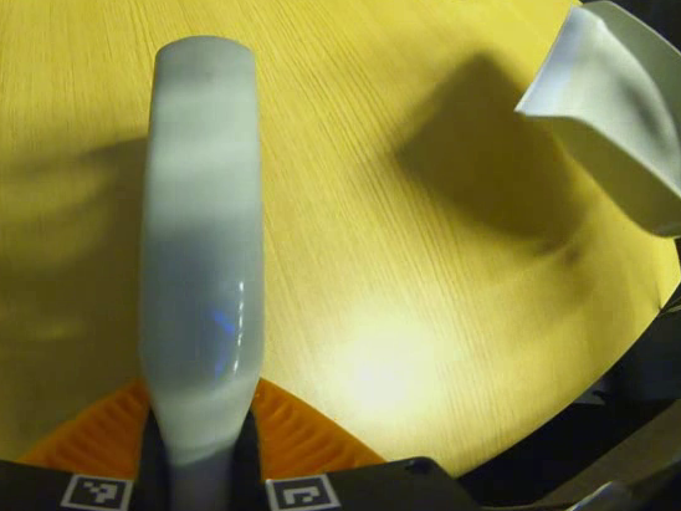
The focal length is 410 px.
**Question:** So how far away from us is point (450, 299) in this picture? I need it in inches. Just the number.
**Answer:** 9.8

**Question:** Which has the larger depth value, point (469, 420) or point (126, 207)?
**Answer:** point (469, 420)

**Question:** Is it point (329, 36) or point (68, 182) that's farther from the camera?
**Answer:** point (329, 36)

